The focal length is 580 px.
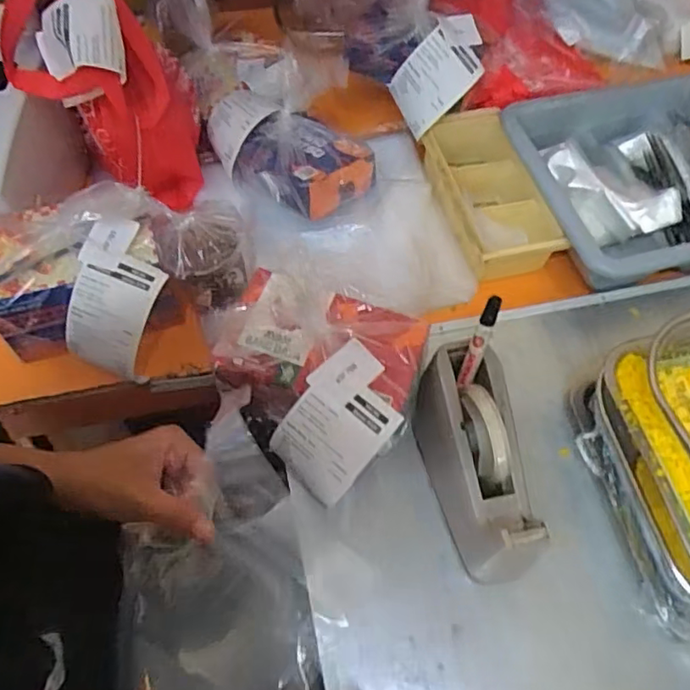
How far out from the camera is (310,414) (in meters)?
0.491

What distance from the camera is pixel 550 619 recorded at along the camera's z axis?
0.552 m

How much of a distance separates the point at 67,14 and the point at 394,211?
0.403 meters

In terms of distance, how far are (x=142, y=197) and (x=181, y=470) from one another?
296mm

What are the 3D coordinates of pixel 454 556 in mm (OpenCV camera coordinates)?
(101, 195, 537)

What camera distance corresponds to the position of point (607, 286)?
2.262 feet

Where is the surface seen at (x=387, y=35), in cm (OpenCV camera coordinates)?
(5.3, -38.4, 72.2)

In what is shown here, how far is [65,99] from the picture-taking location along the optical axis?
0.612 meters

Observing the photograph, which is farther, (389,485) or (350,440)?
(389,485)

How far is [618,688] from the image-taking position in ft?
1.659

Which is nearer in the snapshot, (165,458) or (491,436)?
(165,458)

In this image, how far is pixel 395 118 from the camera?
2.952 ft

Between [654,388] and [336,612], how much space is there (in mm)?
353

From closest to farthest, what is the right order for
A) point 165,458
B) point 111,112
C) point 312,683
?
point 165,458 < point 312,683 < point 111,112

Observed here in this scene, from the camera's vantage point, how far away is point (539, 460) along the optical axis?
1.972 feet

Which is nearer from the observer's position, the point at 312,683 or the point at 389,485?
the point at 312,683

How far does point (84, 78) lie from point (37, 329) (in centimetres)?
25.7

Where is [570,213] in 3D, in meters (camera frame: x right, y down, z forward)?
(0.263, -0.153, 0.677)

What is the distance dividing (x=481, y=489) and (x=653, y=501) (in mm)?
171

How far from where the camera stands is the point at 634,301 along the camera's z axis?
688 mm

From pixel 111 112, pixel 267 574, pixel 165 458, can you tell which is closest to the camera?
pixel 165 458

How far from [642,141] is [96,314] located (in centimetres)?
68.9

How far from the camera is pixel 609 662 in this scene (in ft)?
1.702
